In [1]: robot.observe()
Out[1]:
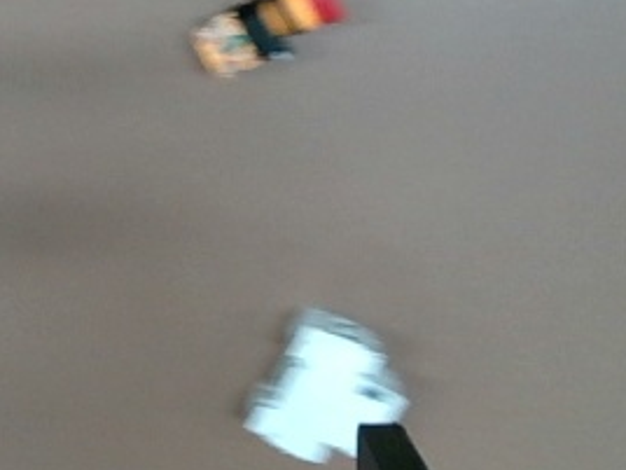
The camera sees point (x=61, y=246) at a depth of 54.1 centimetres.
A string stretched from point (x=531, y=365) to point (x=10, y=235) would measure 31.9 centimetres.
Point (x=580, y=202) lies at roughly 54.5 centimetres from the camera.
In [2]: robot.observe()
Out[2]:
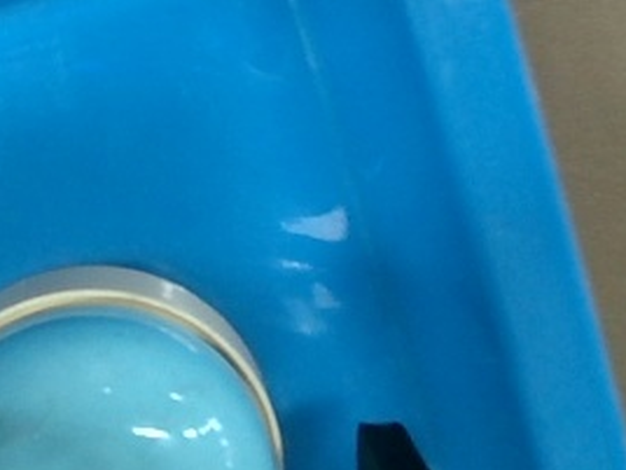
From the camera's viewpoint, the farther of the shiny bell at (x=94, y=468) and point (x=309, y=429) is point (x=309, y=429).
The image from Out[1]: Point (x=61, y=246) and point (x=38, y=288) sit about 3.2 centimetres from each other.
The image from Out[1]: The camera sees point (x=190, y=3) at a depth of 50.3 centimetres.
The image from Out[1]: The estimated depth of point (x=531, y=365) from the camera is 57.2 centimetres.
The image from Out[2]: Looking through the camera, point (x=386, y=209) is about 15.6 centimetres away.
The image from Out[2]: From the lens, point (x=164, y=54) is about 14.8 centimetres away.
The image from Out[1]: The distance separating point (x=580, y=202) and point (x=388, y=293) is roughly 11.9 centimetres.
